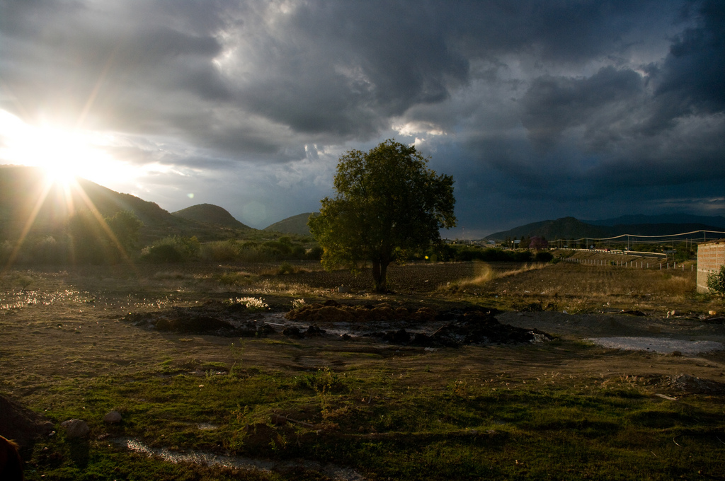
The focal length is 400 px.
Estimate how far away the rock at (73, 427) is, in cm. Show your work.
Opposite edges: (60, 425), (86, 423)
Real size ≈ 29.5 cm
Apparent size = √((86 − 60)² + (425 − 423)²) = 26 px
Distance from the camera = focal length × real size / apparent size = 400 × 29.5 / 26 = 453.8 cm
